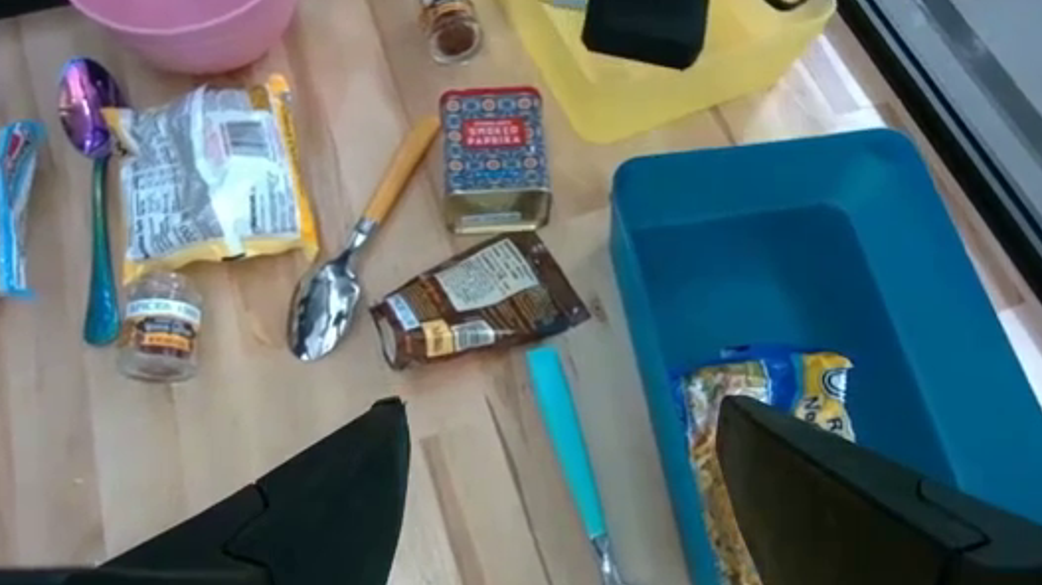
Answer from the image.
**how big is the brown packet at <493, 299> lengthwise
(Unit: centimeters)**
12.3cm

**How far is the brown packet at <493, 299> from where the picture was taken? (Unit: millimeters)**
393mm

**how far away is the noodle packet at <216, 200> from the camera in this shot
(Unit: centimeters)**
37.9cm

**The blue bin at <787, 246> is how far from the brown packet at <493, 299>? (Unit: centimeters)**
19.9cm

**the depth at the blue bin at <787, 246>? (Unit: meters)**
0.424m

